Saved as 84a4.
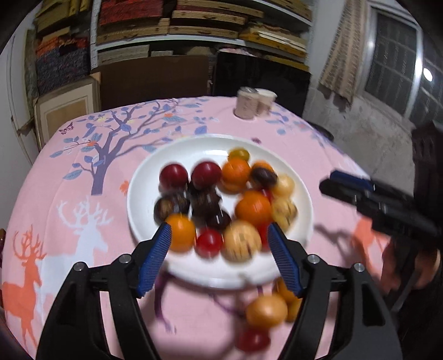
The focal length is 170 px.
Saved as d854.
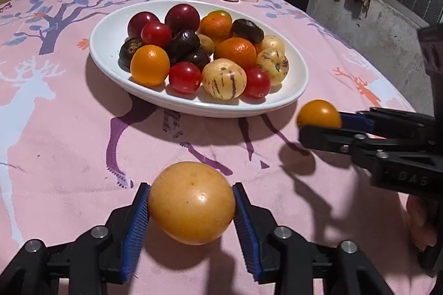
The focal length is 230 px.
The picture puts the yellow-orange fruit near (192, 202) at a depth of 10.0 cm.
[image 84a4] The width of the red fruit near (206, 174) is 3.8 cm.
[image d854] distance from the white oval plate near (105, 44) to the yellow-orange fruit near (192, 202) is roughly 20.6 cm
